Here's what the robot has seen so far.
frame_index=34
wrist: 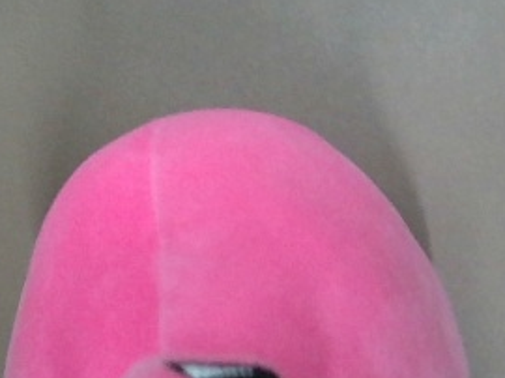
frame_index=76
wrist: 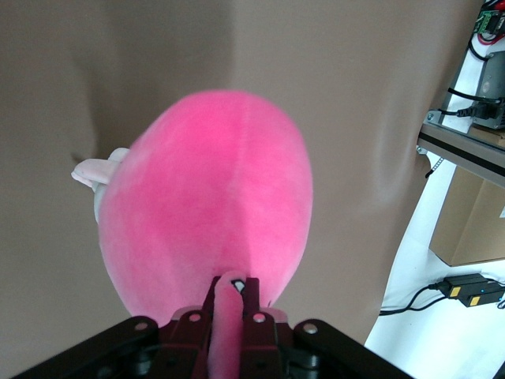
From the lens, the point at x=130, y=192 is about 0.197 m away.
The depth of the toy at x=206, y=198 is 0.184 m.
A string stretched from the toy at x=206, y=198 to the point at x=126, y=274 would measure 0.066 m.
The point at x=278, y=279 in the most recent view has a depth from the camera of 0.174 m.
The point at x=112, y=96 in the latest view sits 0.436 m from the camera.
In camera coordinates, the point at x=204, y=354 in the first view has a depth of 0.159 m.
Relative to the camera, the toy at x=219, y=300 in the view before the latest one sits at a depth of 0.164 m.
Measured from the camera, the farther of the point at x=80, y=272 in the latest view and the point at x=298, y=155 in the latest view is the point at x=80, y=272 in the latest view.
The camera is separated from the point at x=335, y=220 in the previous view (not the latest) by 0.177 m.
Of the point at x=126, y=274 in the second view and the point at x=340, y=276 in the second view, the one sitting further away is the point at x=340, y=276 in the second view.
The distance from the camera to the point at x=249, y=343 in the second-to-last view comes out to 0.160 m.
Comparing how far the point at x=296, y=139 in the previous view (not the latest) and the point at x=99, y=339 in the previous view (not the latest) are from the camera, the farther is the point at x=296, y=139 in the previous view (not the latest).
